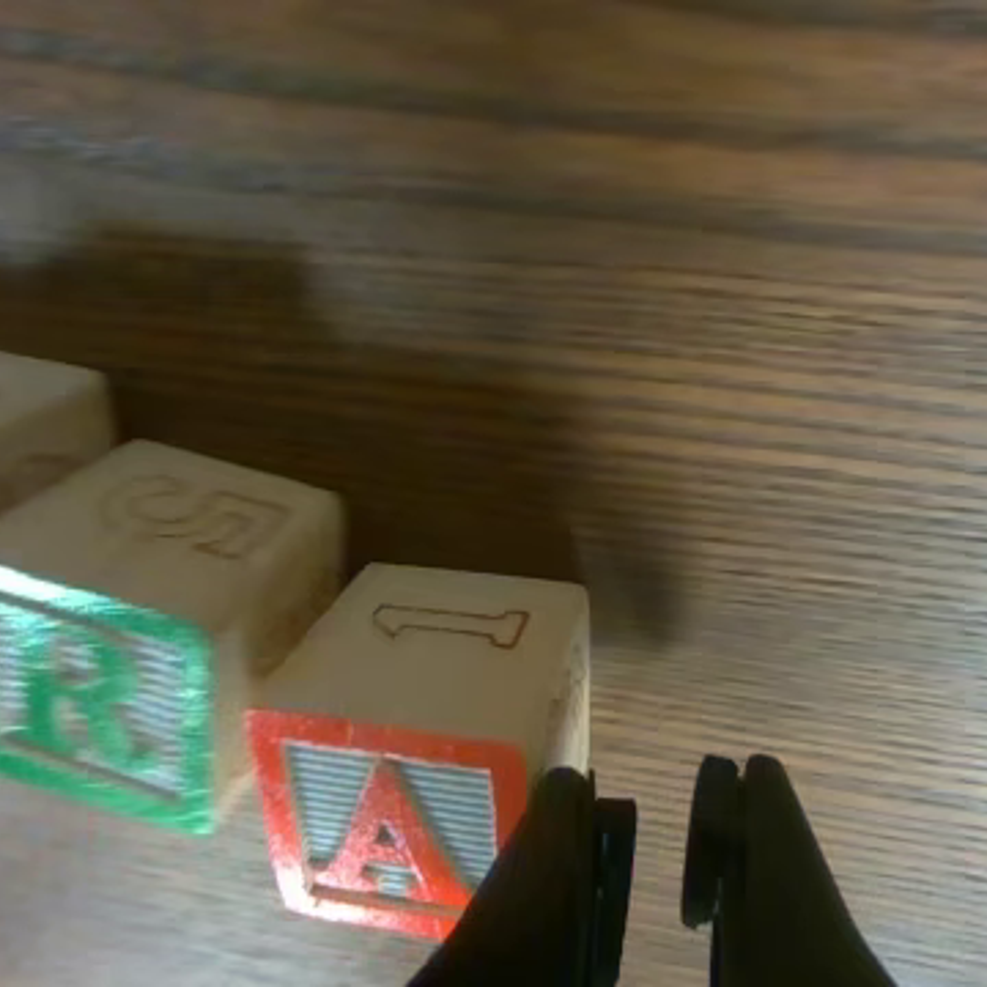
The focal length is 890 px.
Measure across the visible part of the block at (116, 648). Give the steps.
Physical size ≈ 4.1 cm
Endpoints: (74, 797), (172, 451)
Size in the image = √((172 − 74)² + (797 − 451)²) = 360 px
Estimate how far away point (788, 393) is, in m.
0.097
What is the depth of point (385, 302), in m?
0.101
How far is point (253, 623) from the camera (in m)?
0.094
